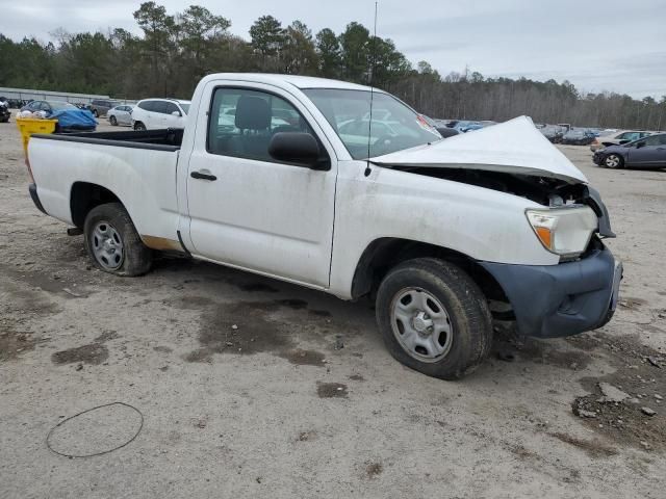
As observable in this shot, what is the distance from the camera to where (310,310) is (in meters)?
4.80

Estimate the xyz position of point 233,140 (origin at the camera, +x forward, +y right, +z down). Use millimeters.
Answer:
(4352, -779, -852)

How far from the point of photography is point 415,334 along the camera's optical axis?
12.0 feet

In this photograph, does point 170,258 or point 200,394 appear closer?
point 200,394

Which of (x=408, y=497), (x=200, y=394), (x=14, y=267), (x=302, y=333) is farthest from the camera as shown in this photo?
(x=14, y=267)

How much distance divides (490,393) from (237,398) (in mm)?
1579

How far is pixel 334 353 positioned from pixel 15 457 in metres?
2.04

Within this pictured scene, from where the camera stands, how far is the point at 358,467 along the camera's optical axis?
9.02ft

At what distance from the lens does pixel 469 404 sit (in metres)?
3.36

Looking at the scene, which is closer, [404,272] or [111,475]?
[111,475]

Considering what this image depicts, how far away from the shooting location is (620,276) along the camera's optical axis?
3.72 meters

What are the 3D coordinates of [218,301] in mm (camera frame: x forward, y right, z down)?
(4934, -1021, 467)

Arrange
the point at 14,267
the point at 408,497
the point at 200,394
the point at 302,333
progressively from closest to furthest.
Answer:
the point at 408,497 < the point at 200,394 < the point at 302,333 < the point at 14,267

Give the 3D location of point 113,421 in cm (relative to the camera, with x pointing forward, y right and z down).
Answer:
(306, -121, 95)

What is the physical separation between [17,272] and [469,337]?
180 inches

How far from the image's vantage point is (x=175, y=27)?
73938 mm

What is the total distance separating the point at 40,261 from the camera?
19.6 ft

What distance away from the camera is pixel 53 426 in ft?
9.85

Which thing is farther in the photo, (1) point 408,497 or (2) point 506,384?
(2) point 506,384

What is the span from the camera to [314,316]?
466 cm

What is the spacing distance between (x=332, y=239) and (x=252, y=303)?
1.41m

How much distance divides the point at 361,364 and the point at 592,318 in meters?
1.50

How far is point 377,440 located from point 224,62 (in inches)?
2711
